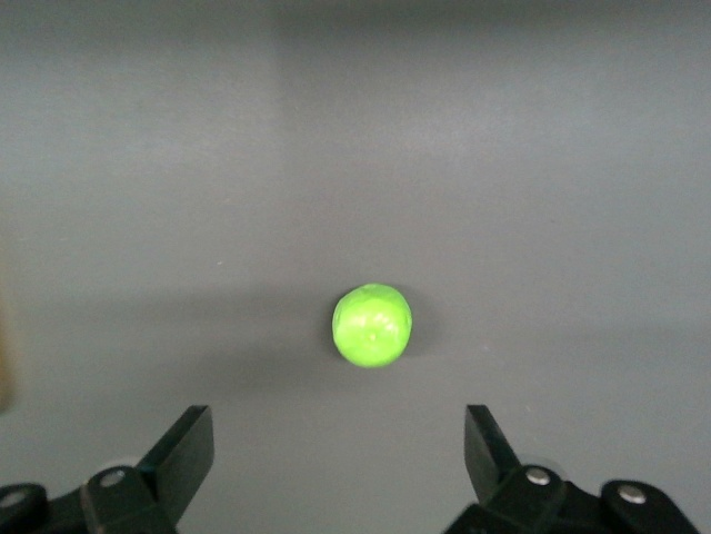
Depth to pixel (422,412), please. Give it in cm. About 45.4 centimeters from the camera.
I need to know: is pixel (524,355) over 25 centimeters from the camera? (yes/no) yes
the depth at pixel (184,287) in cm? Its depth is about 43.4 centimeters.
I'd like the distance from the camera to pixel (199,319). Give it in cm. The depth is 44.1 centimeters.
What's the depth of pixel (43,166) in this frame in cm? 41.5 centimeters, roughly.
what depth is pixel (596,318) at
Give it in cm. The depth is 42.9 centimeters.
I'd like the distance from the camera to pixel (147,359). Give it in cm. Its depth is about 45.1 centimeters.
